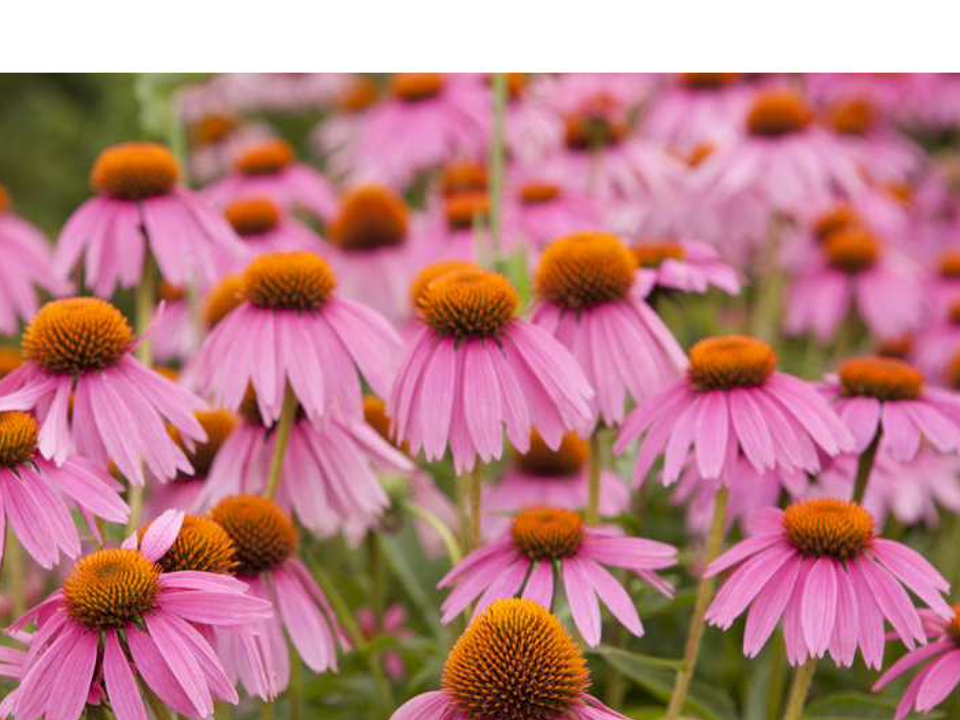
Q: Range to the orange-brown disc floret near <514, 667>?
A: Approximately 52.2 centimetres.
